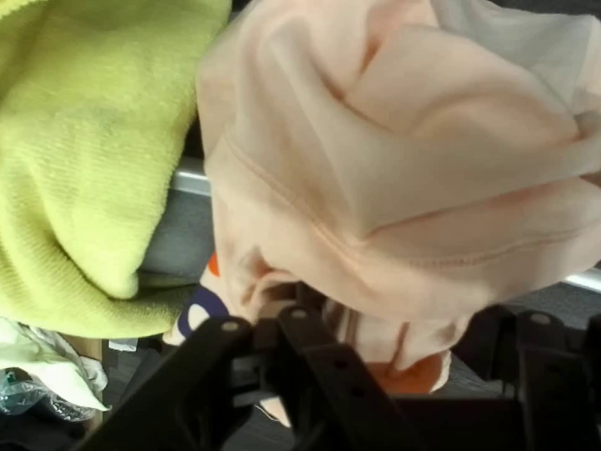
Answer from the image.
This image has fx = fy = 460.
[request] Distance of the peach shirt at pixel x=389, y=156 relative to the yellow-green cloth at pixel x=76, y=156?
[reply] 4.1 inches.
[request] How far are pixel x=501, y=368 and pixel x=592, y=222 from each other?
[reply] 1.9 inches.
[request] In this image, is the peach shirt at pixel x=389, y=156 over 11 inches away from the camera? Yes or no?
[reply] No.
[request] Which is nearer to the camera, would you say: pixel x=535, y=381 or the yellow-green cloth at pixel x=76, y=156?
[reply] Pixel x=535, y=381.
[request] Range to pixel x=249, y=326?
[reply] 4.8 inches.
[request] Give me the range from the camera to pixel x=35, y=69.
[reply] 6.8 inches.
